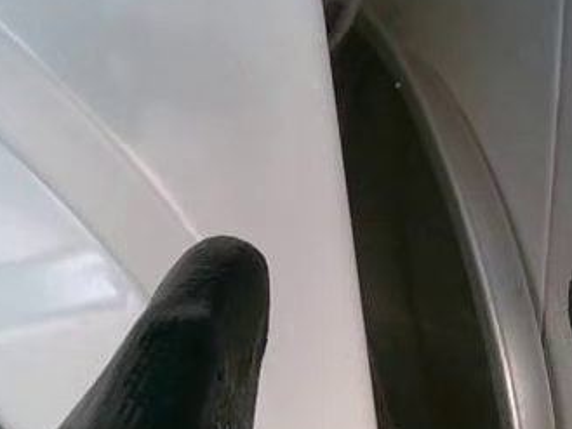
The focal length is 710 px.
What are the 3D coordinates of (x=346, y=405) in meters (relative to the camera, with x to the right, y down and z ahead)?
(0.020, 0.063, 0.227)

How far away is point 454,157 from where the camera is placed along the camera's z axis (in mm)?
318

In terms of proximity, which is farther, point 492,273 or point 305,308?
point 492,273

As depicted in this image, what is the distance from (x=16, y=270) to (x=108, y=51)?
0.211ft

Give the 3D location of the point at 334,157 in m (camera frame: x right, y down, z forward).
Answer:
(0.013, -0.015, 0.188)

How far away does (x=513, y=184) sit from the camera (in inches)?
13.31

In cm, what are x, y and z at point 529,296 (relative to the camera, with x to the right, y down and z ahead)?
(11.5, 3.9, 32.3)

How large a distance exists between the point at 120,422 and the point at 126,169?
0.124 m

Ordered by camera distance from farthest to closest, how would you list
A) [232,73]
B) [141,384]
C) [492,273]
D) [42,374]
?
[492,273] → [42,374] → [232,73] → [141,384]

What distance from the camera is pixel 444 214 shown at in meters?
0.340

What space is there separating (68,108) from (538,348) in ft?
0.814

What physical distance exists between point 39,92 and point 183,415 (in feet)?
0.410

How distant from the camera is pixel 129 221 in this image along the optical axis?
0.608 feet

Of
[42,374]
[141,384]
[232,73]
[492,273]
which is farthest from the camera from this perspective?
[492,273]

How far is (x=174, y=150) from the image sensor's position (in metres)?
0.177

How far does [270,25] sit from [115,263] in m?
0.074

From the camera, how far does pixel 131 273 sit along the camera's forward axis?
19.3 centimetres

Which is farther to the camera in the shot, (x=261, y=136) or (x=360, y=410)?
(x=360, y=410)

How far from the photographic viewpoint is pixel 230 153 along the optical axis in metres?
0.179

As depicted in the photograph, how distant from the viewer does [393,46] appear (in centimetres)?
37.3

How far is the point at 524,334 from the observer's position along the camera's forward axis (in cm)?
31.9

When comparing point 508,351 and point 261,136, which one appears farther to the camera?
point 508,351
